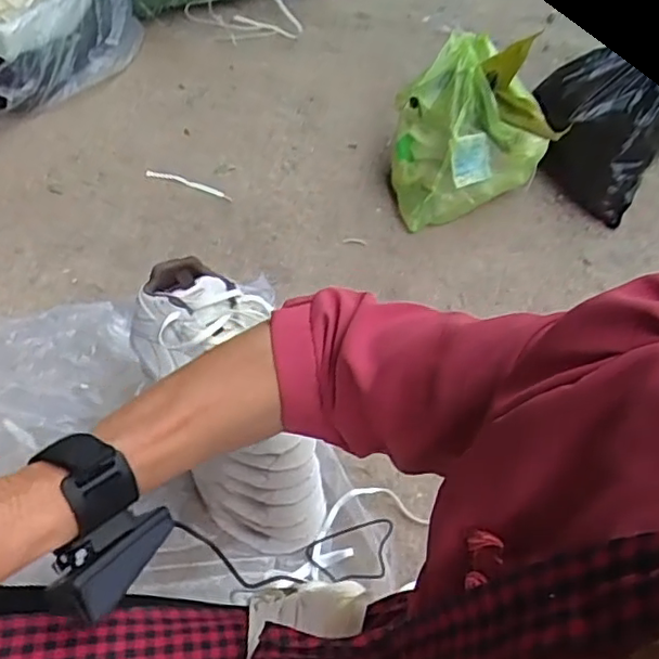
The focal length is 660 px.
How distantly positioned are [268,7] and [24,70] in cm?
58.7

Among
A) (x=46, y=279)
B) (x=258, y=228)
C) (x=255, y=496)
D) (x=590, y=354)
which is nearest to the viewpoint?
(x=590, y=354)

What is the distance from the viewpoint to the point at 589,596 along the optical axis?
0.740ft

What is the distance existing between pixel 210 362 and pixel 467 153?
2.750 feet

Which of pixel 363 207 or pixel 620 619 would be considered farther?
pixel 363 207

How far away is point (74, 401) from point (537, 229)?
2.720ft

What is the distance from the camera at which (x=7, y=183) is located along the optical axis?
1.14 meters

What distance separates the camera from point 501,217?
1.21 m

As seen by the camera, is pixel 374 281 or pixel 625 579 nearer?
pixel 625 579

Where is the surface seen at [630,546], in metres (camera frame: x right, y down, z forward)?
(0.101, 0.073, 0.222)

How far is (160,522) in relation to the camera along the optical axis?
1.228 feet

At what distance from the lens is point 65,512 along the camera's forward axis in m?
0.32

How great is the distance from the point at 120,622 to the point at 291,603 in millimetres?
107

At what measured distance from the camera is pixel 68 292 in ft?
3.31

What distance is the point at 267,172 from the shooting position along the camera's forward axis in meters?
1.21

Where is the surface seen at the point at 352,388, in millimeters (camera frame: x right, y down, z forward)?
(13, 34, 380)

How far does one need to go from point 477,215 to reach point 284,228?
34.7cm

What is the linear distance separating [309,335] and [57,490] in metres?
0.16

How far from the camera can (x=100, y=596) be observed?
13.28 inches

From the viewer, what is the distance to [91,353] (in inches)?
36.28

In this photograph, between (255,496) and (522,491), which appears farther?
(255,496)

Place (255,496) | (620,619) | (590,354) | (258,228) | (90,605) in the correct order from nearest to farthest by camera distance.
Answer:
(620,619) < (590,354) < (90,605) < (255,496) < (258,228)

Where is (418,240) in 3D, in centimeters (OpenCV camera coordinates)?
(15.5, -15.5, 114.8)
